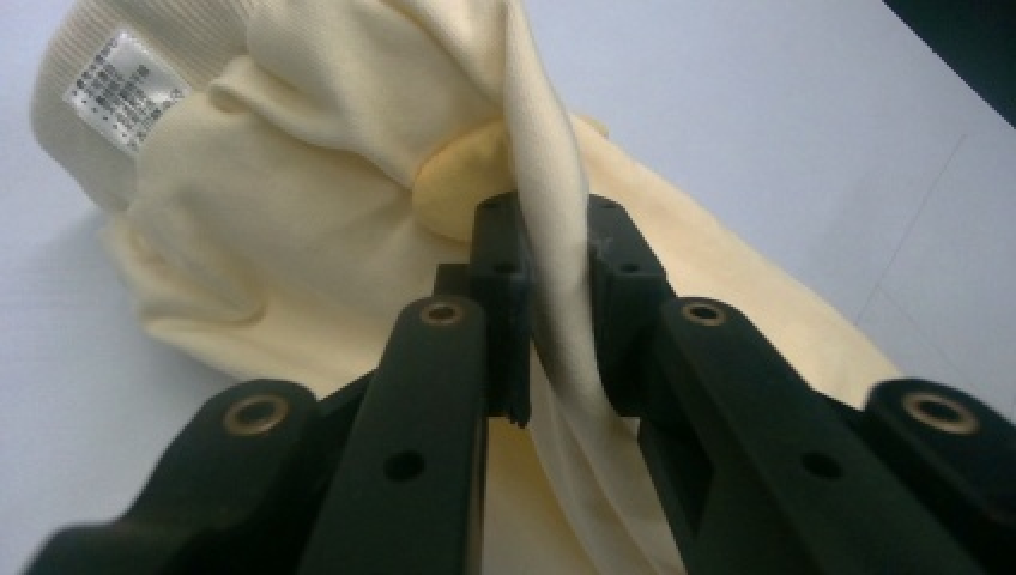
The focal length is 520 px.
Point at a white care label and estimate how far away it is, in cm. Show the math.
Pixel: (123, 89)
Edges: (94, 127), (154, 55)
Size in the image = √((154 - 94)² + (127 - 55)²) = 94 px
True size ≈ 2.1 cm
Distance = focal length × true size / size in the image = 520 × 2.1 / 94 = 11.6 cm
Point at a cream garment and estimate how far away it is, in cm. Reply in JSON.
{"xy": [298, 180], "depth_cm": 12.2}
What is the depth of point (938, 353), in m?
0.261
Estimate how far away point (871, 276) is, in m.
0.266
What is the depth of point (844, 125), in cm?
31.0
